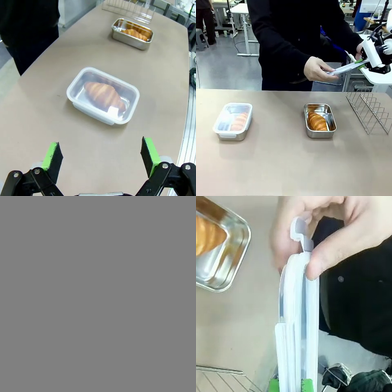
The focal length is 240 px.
[INFO] the point at (x=253, y=263) observed depth (m): 0.452
[INFO] the point at (x=225, y=292)–the point at (x=248, y=229) distance (m): 0.119
[INFO] depth reading for the point at (x=248, y=229) (m): 0.391
[INFO] farther item, the point at (x=204, y=231) vs the point at (x=253, y=388): point at (x=253, y=388)
